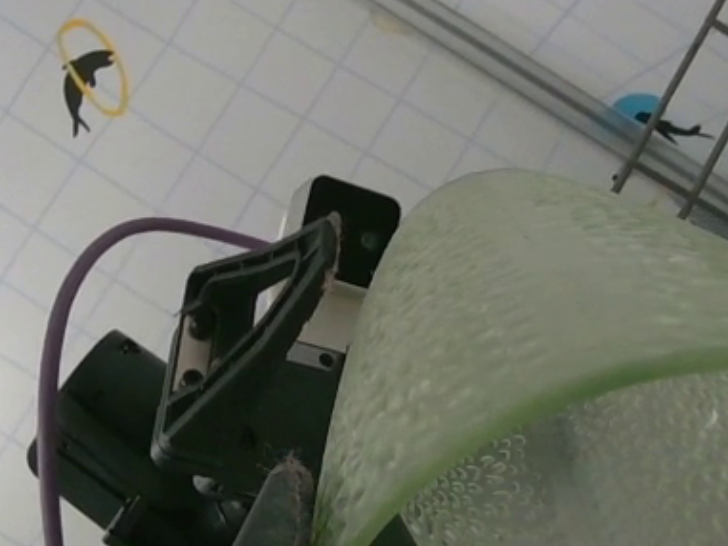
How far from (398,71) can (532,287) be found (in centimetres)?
74.1

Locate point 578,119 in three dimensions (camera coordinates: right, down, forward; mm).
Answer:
(221, -160, 784)

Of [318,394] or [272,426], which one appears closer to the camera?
[272,426]

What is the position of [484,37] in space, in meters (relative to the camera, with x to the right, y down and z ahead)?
(0.124, -0.244, 0.772)

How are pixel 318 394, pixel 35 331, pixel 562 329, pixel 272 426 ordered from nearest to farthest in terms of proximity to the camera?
pixel 562 329 → pixel 272 426 → pixel 318 394 → pixel 35 331

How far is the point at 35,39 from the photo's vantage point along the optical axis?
0.753 meters

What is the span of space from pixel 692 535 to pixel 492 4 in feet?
2.206

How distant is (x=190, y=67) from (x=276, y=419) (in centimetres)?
60.8

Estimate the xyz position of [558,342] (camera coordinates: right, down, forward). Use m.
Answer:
(0.018, 0.006, 0.069)

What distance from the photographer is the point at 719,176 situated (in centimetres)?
78.7

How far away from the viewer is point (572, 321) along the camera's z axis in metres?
0.072

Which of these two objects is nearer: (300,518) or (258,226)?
(300,518)

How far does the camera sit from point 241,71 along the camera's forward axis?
2.545 feet

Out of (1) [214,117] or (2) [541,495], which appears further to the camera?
(1) [214,117]

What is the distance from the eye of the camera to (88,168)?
75.9cm

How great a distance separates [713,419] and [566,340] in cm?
6.9

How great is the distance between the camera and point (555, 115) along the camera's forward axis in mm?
790

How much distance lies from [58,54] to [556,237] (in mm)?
778

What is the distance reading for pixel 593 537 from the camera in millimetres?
128

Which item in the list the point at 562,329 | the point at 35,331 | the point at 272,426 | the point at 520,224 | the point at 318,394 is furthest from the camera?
the point at 35,331

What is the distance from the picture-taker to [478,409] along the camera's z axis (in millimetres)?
65

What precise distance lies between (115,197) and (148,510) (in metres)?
0.512

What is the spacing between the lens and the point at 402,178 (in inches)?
31.20
